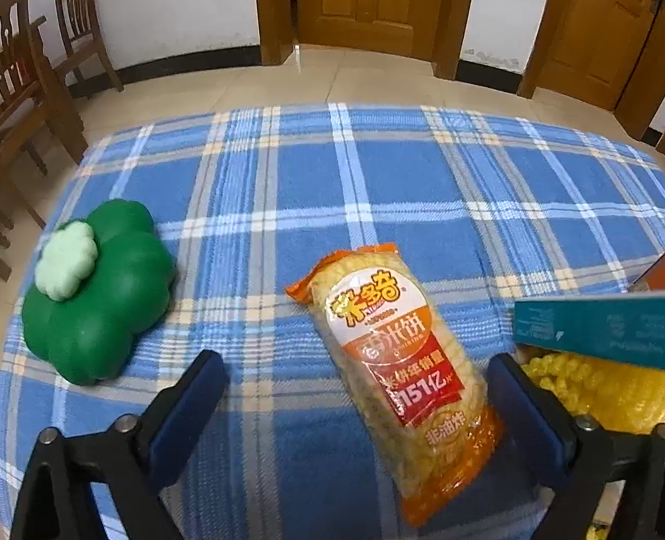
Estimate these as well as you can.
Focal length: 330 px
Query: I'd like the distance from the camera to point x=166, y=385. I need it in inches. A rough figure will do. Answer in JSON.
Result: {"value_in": 5}
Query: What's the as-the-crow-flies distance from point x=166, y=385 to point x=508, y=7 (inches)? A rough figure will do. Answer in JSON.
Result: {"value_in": 67}
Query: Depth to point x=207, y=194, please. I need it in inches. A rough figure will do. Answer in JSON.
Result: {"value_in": 7}
